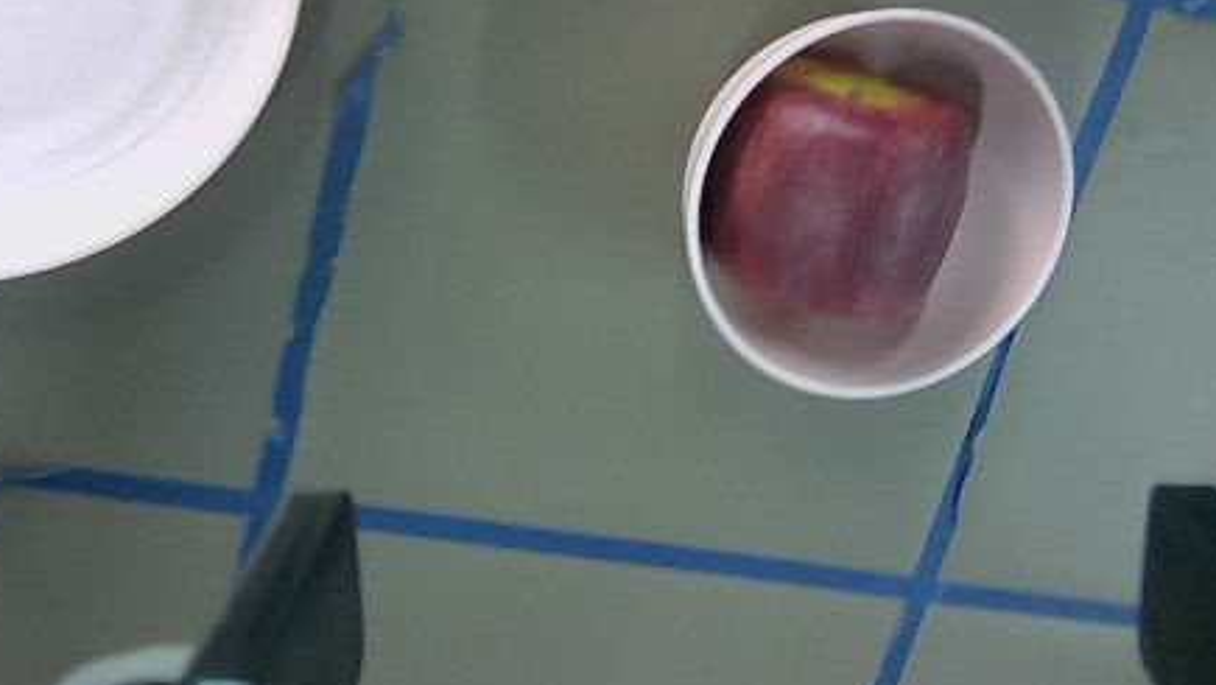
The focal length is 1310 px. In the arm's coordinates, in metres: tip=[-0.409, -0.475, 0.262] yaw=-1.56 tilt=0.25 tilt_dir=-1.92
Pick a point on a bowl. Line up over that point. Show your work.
Bowl: pixel (1004, 247)
Spot straight below the gripper: (511, 99)
Error right in the image ≈ 0.148 m
Error up in the image ≈ -0.049 m
Image right, in the arm's axes = (cos(yaw), sin(yaw)) = (cos(-1.56), sin(-1.56)) = (0.011, -1.000)
Image up, in the arm's axes = (-sin(yaw), cos(yaw)) = (1.000, 0.011)
Move = error right * image right + error up * image up = 0.148 * (0.011, -1.000) + (-0.049) * (1.000, 0.011) = (-0.047, -0.149) m
Goal = tip + move = (-0.409, -0.475) + (-0.047, -0.149) = (-0.456, -0.624) m
Distance to move = sqrt((-0.047)^2 + (-0.149)^2) = 0.156 m
Lined up before the move (within 0.02 m)? 0.156 >= 0.02, so no
